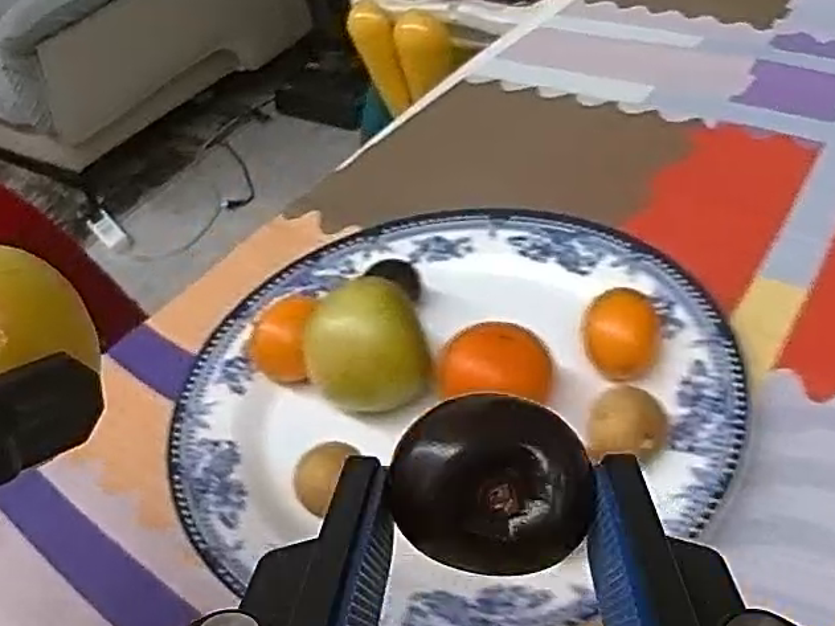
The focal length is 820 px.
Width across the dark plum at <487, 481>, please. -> Around 2.9 centimeters.
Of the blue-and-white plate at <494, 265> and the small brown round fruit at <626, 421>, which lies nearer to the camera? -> The small brown round fruit.
